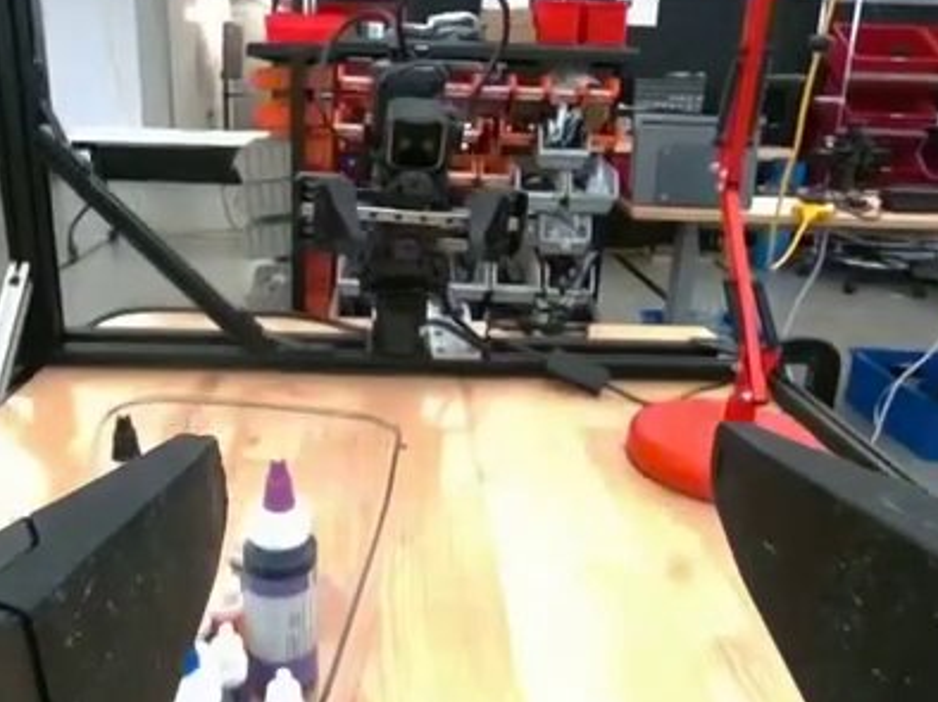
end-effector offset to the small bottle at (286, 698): left by 5.9 cm / down by 20.7 cm / forward by 14.9 cm
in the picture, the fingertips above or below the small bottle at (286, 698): above
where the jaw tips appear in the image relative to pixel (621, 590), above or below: above
